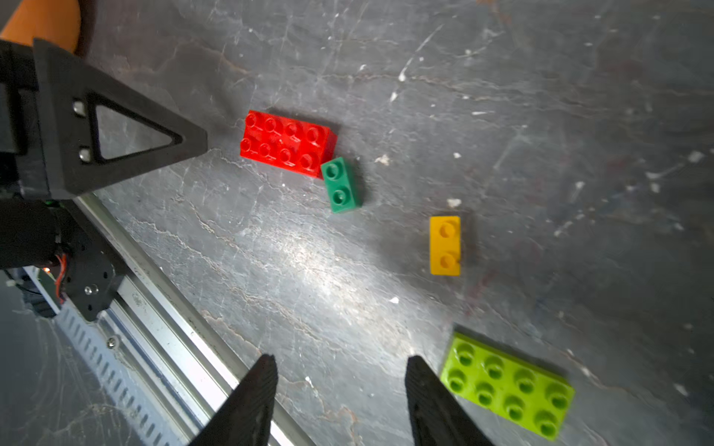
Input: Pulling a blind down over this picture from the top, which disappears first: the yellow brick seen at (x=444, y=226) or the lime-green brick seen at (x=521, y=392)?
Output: the yellow brick
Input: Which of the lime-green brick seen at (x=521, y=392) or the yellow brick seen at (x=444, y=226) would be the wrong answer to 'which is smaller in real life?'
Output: the lime-green brick
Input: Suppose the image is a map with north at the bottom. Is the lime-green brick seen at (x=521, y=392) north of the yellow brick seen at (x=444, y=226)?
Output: yes
